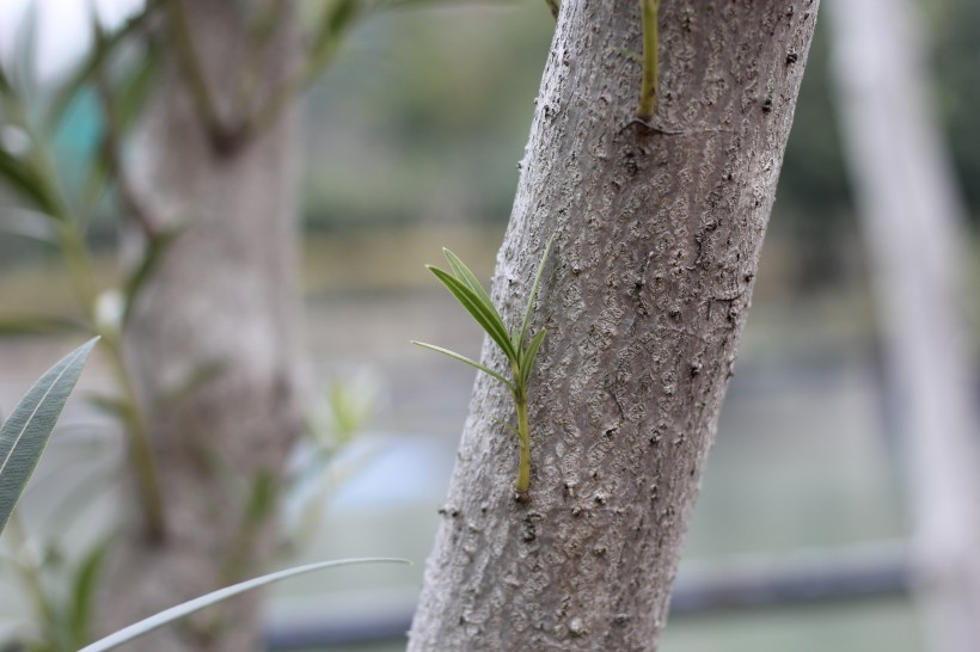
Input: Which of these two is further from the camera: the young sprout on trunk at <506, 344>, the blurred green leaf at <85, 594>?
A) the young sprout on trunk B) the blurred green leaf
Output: B)
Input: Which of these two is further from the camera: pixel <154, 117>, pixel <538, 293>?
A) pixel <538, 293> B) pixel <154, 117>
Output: B)
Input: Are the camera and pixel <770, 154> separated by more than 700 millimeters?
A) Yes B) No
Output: B)
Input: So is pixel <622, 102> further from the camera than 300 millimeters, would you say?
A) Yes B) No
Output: A)
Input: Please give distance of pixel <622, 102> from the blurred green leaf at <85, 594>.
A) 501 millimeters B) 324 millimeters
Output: A)
